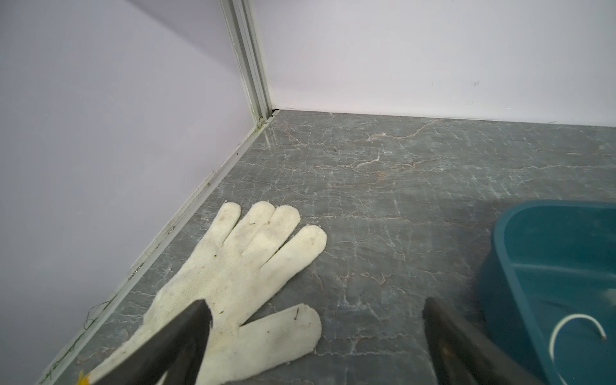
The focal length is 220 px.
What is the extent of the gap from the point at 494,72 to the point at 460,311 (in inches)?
13.76

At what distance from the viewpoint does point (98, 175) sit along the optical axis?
0.238 m

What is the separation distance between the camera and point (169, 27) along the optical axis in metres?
0.287

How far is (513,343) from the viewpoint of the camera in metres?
0.120

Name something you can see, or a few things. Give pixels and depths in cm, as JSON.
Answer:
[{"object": "white knit glove", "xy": [240, 266], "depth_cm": 21.3}, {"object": "teal bin", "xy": [500, 266], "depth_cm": 12.9}]

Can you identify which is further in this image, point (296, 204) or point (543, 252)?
point (296, 204)

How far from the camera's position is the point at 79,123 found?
0.219 metres

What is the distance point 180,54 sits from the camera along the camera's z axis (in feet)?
1.004

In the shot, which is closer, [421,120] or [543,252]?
[543,252]

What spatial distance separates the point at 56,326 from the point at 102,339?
84 mm

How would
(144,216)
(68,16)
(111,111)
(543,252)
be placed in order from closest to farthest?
(543,252), (68,16), (111,111), (144,216)

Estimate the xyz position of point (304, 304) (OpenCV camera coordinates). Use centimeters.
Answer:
(-0.7, 9.4, 18.8)

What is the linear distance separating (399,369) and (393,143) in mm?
267

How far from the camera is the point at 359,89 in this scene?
1.355 ft

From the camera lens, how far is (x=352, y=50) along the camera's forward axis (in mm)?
378

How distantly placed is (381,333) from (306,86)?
1.351 feet

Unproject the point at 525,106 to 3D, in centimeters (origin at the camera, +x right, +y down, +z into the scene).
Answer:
(34.6, -12.5, 35.1)

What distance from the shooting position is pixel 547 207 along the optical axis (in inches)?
6.02
